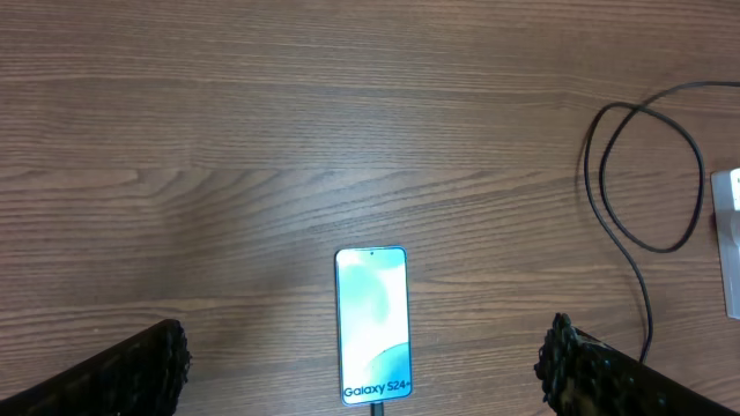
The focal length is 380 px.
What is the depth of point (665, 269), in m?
0.500
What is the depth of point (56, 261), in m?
0.332
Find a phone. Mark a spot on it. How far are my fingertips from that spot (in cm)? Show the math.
Where the fingertips would meet: pixel (367, 341), depth ~ 9.5 cm
Phone: pixel (371, 267), depth ~ 39.3 cm
Forward = object depth - fingertip depth = 39.3 - 9.5 = 29.8 cm
Right of the fingertips ~ 0.2 cm
Down from the fingertips ~ 2.7 cm
Straight-line distance = sqrt(forward**2 + right**2 + down**2) = sqrt(29.8**2 + 0.2**2 + 2.7**2) = 29.9 cm
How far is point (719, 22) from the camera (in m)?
0.555
